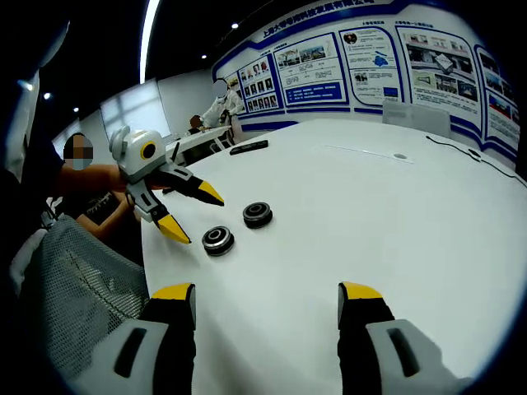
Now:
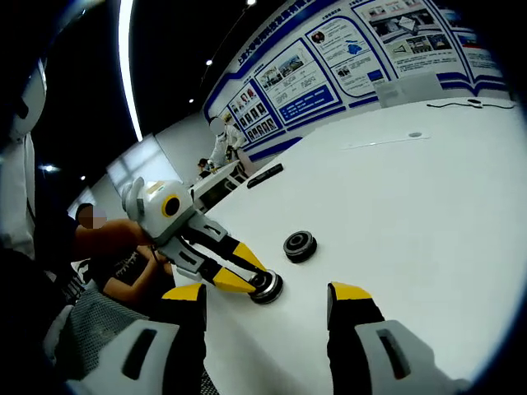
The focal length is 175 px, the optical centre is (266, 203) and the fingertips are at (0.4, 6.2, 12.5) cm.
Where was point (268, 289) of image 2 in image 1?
[219, 243]
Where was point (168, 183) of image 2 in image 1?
[150, 132]
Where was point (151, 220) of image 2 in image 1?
[129, 159]
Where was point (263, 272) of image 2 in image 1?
[219, 227]
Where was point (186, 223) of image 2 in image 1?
[157, 168]
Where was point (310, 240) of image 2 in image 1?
[267, 211]
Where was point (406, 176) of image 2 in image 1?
[373, 187]
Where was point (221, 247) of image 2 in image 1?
[188, 185]
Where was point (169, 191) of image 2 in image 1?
[149, 138]
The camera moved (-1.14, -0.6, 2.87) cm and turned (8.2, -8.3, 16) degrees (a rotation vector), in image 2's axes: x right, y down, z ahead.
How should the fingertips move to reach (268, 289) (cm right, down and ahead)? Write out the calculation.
Match in image 1: (219, 243)
Lens distortion: too large to triangulate
Estimated depth ≈ 17.6 cm
Right of the camera ≈ 0.2 cm
Down from the camera ≈ 9.5 cm
Offset = (right, down, depth) - fingertips = (0.2, 9.5, 17.6) - (0.4, 6.2, 12.5) = (-0.2, 3.3, 5.1) cm
Is that point where the fingertips would close? no
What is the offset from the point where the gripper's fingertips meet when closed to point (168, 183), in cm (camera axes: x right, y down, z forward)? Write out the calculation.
Match in image 1: (150, 132)
Lens distortion: too large to triangulate
Estimated depth ≈ 18.0 cm
Right of the camera ≈ -11.5 cm
Down from the camera ≈ -2.4 cm
Offset = (right, down, depth) - fingertips = (-11.5, -2.4, 18.0) - (0.4, 6.2, 12.5) = (-11.9, -8.6, 5.5) cm
Is that point where the fingertips would close? no
